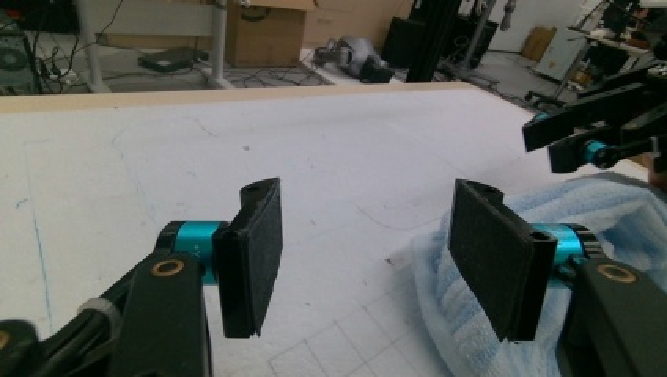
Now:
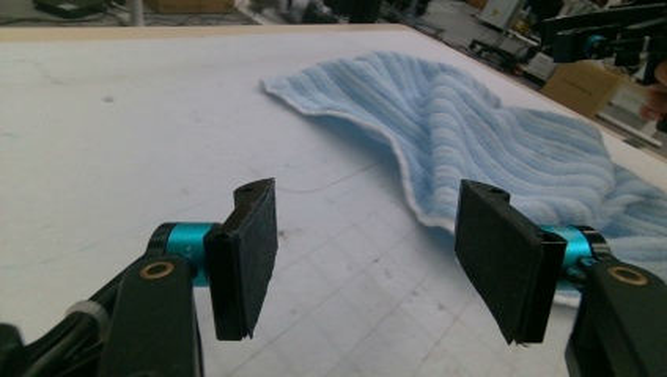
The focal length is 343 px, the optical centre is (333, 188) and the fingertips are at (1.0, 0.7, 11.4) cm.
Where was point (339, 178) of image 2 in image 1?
[429, 220]
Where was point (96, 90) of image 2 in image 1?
[237, 141]
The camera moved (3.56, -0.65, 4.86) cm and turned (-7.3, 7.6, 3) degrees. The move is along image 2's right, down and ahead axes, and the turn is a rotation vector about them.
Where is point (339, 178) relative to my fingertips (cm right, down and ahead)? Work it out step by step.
Match in image 1: (429, 220)
Lens distortion: small
With the camera's turn undone = (429, 220) rotated by (7.3, -7.6, -3) degrees = (382, 172)
Parallax in x = 382 - 339 = 43 px
Pixels from centre = 382 - 333 = 49 px
Depth = (focal length · move right - pixels from centre · move ahead) / parallax = (343 · 3.56 - 49 · 4.86) / 43 = (1221.08 - 238.14) / 43 = 982.94 / 43 = 22.9 cm
Right of the camera = (x - centre x) · depth / focal length = (339 - 333) · 22.9 / 343 = 0.4 cm
Down from the camera = (y - centre y) · depth / focal length = (178 - 188) · 22.9 / 343 = -0.7 cm
Offset = (right, down, depth) - fingertips = (0.4, -0.7, 22.9) - (1.0, 0.7, 11.4) = (-0.6, -1.4, 11.5) cm
Would the fingertips close on that exact spot? no
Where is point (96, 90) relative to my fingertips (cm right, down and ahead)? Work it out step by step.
Match in image 1: (237, 141)
Lens distortion: small
With the camera's turn undone = (237, 141) rotated by (7.3, -7.6, -3) degrees = (179, 99)
Parallax in x = 179 - 96 = 83 px
Pixels from centre = 179 - 333 = -154 px
Depth = (focal length · move right - pixels from centre · move ahead) / parallax = (343 · 3.56 - (-154) · 4.86) / 83 = (1221.08 - (-748.44)) / 83 = 1969.52 / 83 = 23.7 cm
Right of the camera ≈ -16.6 cm
Down from the camera ≈ -6.9 cm
Offset = (right, down, depth) - fingertips = (-16.6, -6.9, 23.7) - (1.0, 0.7, 11.4) = (-17.6, -7.6, 12.3) cm
Would the fingertips close on that exact spot? no
